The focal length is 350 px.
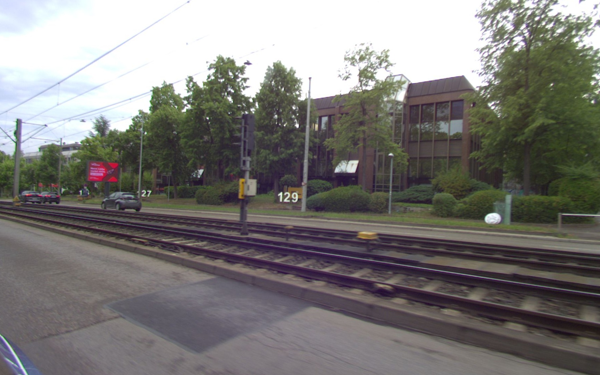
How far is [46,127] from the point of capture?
30.4 meters

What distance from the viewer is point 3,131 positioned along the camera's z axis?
92.2 ft

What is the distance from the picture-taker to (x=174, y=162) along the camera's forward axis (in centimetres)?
4249

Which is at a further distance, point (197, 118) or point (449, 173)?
point (197, 118)

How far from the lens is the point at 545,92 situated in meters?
22.0

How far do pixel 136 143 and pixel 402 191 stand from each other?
117ft

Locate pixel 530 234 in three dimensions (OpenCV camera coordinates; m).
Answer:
(9.58, 1.88, 14.84)

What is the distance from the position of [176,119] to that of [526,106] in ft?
107

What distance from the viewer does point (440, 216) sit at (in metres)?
21.8

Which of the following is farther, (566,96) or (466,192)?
(466,192)

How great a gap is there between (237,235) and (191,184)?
47.6 metres

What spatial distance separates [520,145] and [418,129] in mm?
9475

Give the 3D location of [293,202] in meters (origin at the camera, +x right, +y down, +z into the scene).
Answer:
(-0.66, 1.30, 31.85)

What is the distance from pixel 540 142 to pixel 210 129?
27.5 m

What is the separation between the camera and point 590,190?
58.9 feet

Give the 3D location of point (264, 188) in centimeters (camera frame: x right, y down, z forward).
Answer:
(-572, 17, 5525)

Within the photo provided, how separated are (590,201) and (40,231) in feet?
80.0

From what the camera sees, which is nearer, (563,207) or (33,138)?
(563,207)

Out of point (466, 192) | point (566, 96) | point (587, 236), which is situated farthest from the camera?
point (466, 192)

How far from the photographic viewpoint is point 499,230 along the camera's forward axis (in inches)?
615

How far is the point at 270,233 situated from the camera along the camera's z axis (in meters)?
11.4

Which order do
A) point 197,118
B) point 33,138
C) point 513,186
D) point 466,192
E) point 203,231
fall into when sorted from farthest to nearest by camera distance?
point 513,186, point 197,118, point 33,138, point 466,192, point 203,231

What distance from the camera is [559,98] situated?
21.7 metres
